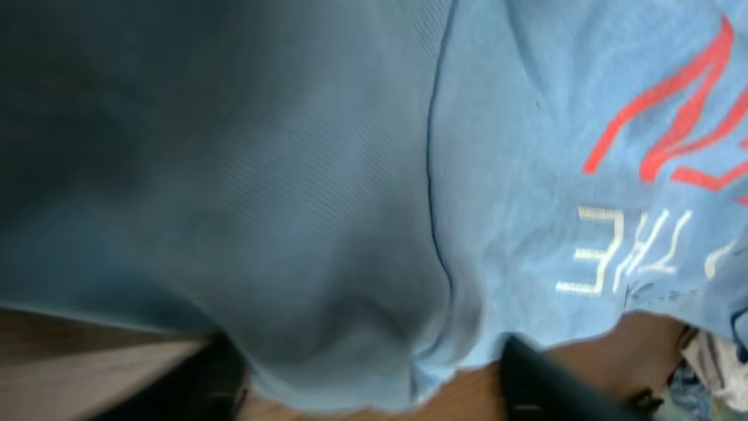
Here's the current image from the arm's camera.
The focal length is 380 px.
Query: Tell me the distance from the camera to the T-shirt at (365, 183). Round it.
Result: approx. 3 inches
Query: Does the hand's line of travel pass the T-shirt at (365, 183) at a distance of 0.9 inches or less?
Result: no
